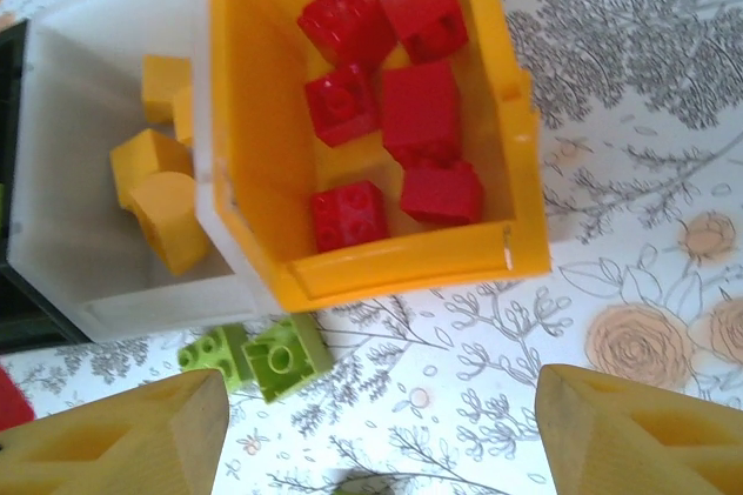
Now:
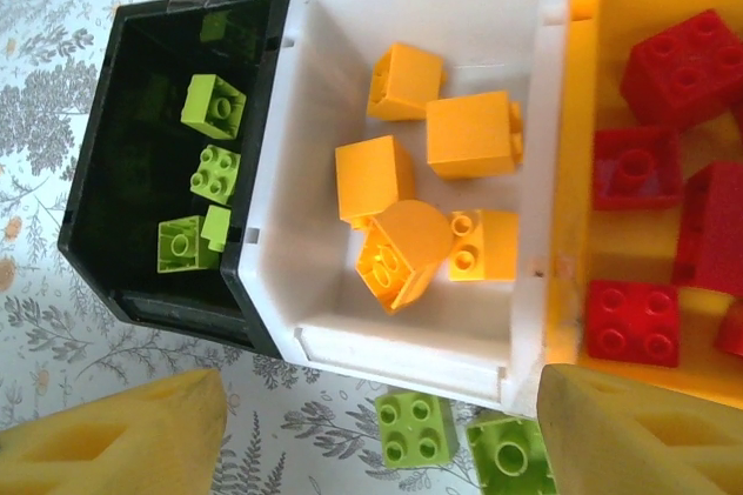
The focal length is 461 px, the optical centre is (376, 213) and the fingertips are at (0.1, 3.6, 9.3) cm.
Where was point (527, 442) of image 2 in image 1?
[289, 341]
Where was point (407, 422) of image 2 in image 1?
[203, 361]
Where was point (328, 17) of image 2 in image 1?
[66, 41]
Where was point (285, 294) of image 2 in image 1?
[64, 276]
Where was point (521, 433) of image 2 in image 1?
[285, 335]
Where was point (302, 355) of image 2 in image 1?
[104, 330]
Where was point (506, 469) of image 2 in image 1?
[277, 369]
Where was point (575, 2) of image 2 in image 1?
out of view
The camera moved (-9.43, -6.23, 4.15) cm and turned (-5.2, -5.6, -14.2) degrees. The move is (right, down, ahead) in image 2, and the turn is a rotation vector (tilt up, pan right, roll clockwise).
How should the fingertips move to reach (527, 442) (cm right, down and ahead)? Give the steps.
Same point in image 1: (289, 341)
Lens distortion: small
Corrected for the turn = (289, 341) rotated by (5.2, 5.6, 14.2) degrees = (313, 277)
Disparity in x = 313 - 527 = -214 px
Pixels from centre = 313 - 376 = -63 px
Depth = (focal length * move right - pixels from centre * move ahead) / disparity = (461 * (-9.43) - (-63) * 4.15) / (-214) = (-4347.23 - (-261.45)) / (-214) = -4085.78 / (-214) = 19.1 cm
Right of the camera = (x - centre x) * depth / focal length = (527 - 376) * 19.1 / 461 = 6.3 cm
Down from the camera = (y - centre y) * depth / focal length = (442 - 213) * 19.1 / 461 = 9.5 cm
From the fingertips = (right, down, depth) - fingertips = (6.3, 9.5, 19.1) - (0.1, 3.6, 9.3) = (6.2, 5.9, 9.8) cm
Between the fingers? no
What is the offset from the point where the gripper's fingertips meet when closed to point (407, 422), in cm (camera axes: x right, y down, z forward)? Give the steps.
Same point in image 1: (203, 361)
Lens distortion: small
Corrected for the turn = (203, 361) rotated by (5.2, 5.6, 14.2) degrees = (231, 274)
Disparity in x = 231 - 407 = -176 px
Pixels from centre = 231 - 376 = -145 px
Depth = (focal length * move right - pixels from centre * move ahead) / disparity = (461 * (-9.43) - (-145) * 4.15) / (-176) = (-4347.23 - (-601.75)) / (-176) = -3745.48 / (-176) = 21.3 cm
Right of the camera = (x - centre x) * depth / focal length = (407 - 376) * 21.3 / 461 = 1.4 cm
Down from the camera = (y - centre y) * depth / focal length = (422 - 213) * 21.3 / 461 = 9.7 cm
From the fingertips = (right, down, depth) - fingertips = (1.4, 9.7, 21.3) - (0.1, 3.6, 9.3) = (1.3, 6.1, 12.0) cm
Between the fingers? no
